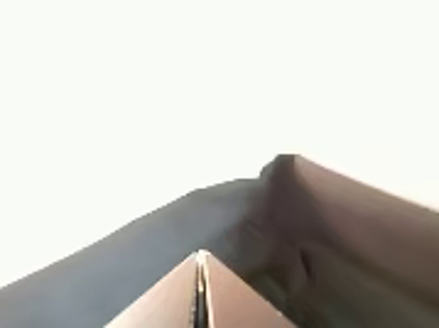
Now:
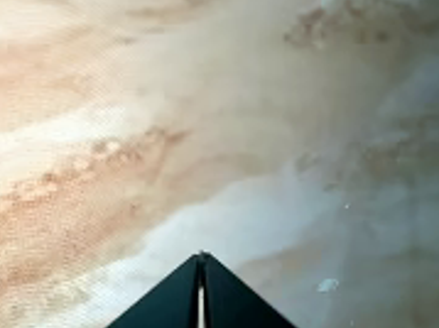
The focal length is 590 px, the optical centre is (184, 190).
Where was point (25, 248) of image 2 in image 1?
out of view
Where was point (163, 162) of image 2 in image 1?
out of view
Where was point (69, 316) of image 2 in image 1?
out of view
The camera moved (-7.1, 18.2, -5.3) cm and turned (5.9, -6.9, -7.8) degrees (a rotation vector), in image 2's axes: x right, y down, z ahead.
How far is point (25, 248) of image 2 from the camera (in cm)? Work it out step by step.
Match in image 1: out of view, so can't triangulate
Depth by eye ~ 31.8 cm
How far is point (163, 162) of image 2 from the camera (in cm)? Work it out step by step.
Match in image 1: out of view, so can't triangulate
Depth by eye ~ 34.8 cm
